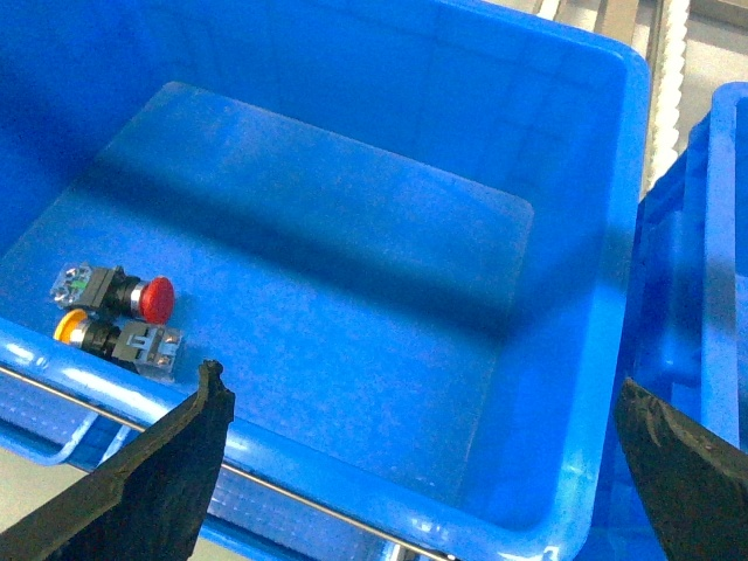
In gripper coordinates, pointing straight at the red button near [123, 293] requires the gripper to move down.
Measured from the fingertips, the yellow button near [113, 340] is 28.4 cm away.
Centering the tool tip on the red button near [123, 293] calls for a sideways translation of 19.8 cm left.
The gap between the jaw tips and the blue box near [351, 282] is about 29.5 cm.
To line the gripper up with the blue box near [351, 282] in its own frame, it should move 3.9 cm left and 12.0 cm down.
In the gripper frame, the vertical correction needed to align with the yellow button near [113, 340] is 11.5 cm down.
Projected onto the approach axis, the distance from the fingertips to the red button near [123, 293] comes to 20.9 cm.
